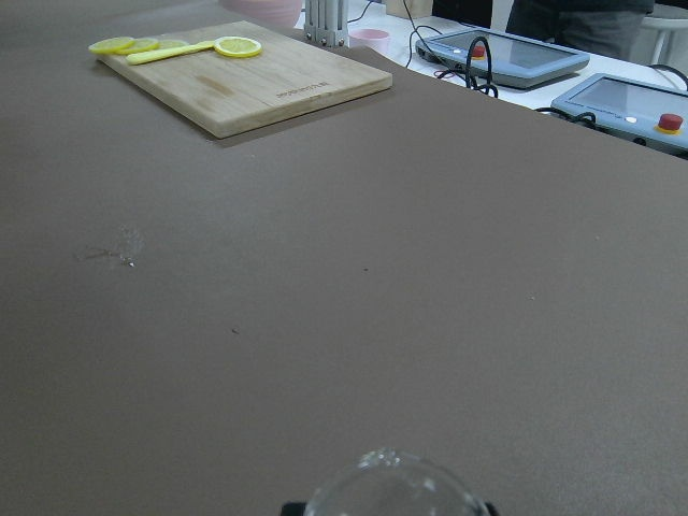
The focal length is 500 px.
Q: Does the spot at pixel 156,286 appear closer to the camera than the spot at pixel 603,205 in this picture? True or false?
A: True.
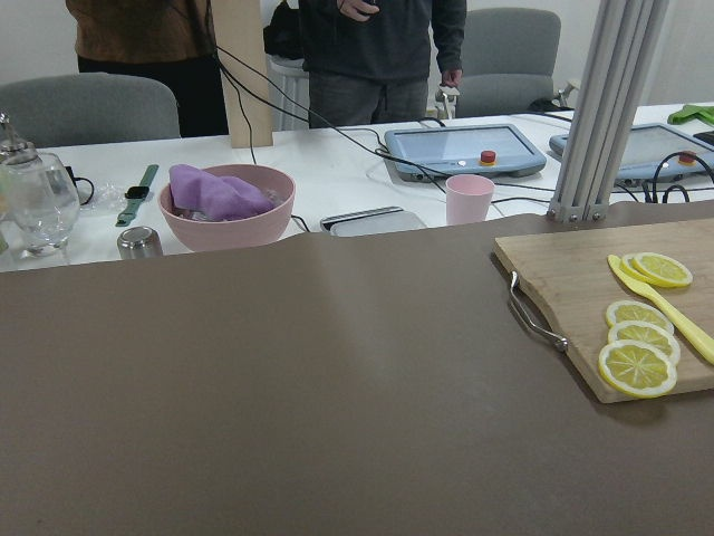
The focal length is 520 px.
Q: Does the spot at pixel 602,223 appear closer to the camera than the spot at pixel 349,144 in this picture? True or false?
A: True.
